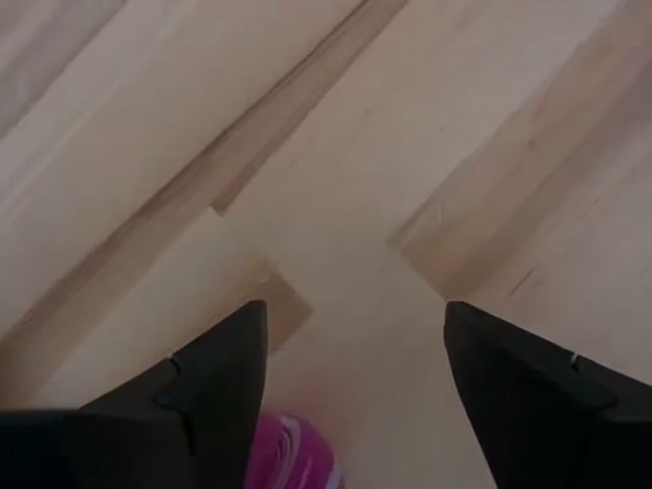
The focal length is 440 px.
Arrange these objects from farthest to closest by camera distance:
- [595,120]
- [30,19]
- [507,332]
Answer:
[30,19] → [595,120] → [507,332]

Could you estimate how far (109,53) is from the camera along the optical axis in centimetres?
14.4

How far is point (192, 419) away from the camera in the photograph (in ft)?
0.19

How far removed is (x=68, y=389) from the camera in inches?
5.63

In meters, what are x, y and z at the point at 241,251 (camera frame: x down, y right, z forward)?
(0.002, -0.027, 0.137)

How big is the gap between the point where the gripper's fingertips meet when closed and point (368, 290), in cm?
2.5

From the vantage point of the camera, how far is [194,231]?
13.9 centimetres

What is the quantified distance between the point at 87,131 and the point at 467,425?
0.500 feet

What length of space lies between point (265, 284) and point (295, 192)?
0.03 meters

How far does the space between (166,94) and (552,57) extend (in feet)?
0.39

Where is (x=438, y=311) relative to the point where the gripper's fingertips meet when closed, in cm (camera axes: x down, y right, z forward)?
(0.0, 2.5, 2.1)

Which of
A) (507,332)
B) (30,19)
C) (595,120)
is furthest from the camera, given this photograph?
(30,19)

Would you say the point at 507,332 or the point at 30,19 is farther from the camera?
the point at 30,19

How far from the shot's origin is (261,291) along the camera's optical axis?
5.37 inches

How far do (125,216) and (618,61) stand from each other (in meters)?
0.16

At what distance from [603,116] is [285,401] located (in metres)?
0.12

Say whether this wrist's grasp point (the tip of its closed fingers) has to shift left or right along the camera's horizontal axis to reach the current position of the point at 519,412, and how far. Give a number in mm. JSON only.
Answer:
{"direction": "right", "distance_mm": 25}

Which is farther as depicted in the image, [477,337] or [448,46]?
[448,46]

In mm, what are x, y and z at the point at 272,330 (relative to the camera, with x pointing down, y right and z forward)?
(27, -17, 136)

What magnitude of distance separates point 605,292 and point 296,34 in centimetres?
11.9

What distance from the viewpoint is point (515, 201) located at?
0.13 meters

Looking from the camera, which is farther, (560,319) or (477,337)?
(560,319)

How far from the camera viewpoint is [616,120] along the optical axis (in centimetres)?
12.6

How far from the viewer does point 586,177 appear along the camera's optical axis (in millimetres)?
127

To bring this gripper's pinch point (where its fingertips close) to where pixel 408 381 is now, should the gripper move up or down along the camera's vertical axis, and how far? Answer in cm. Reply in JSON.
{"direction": "down", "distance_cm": 2.1}

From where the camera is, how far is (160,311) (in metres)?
0.14

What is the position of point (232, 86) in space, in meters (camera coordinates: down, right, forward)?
(-0.050, -0.030, 0.139)
